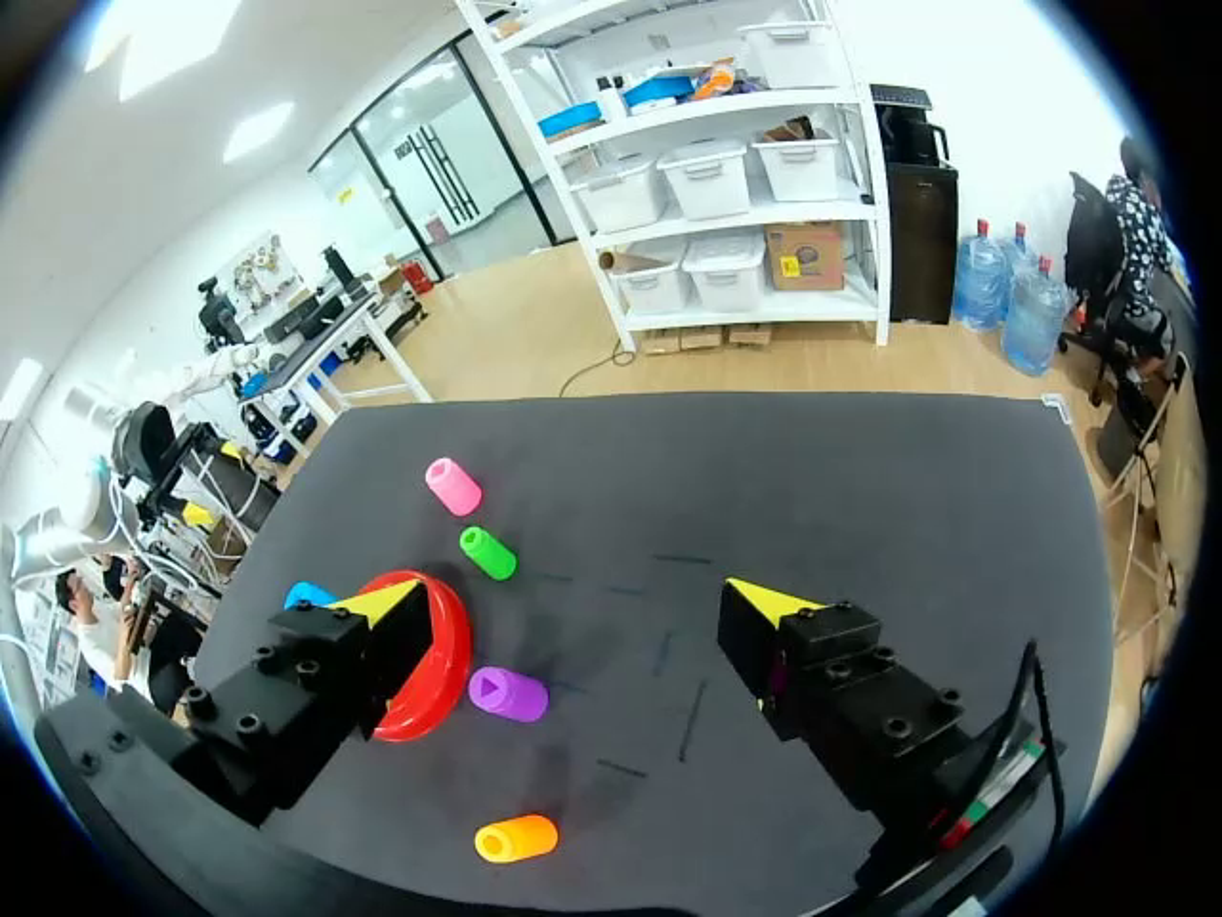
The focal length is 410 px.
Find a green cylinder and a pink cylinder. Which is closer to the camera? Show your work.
Green cylinder: pixel (493, 558), depth: about 31.8 cm
Pink cylinder: pixel (447, 478), depth: about 38.2 cm
Comparison: 31.8 < 38.2
Closer: green cylinder
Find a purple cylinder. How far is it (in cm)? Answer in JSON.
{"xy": [503, 692], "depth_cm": 21.3}
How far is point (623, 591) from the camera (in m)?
0.291
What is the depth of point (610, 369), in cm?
174.2
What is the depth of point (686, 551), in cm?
29.3
